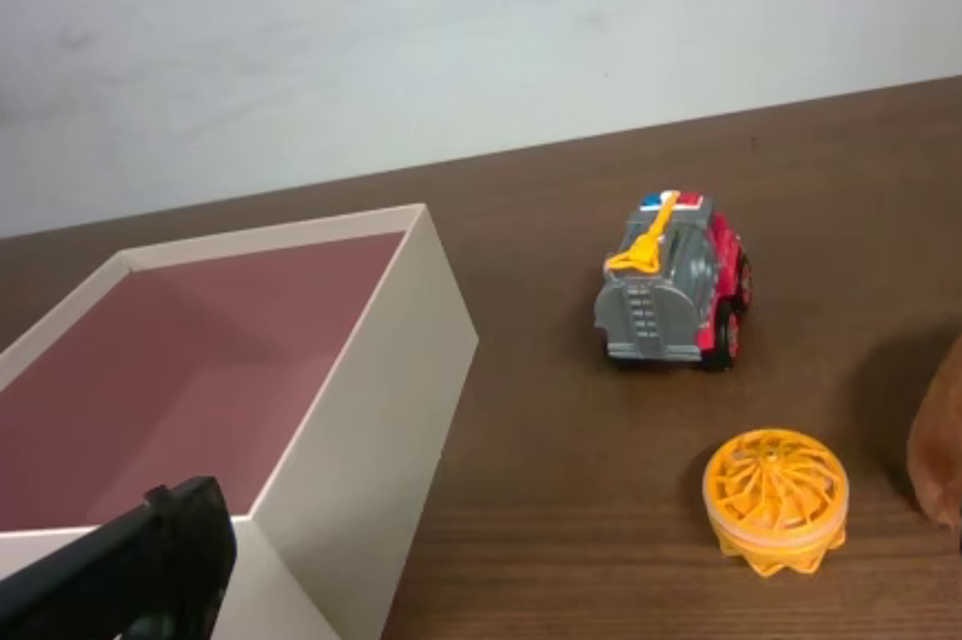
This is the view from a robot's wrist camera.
The container at <353, 477> right of the gripper? Answer yes or no.
No
How far forward of the tool tip is the container at <353, 477>, along the tool axis?
13.9 centimetres
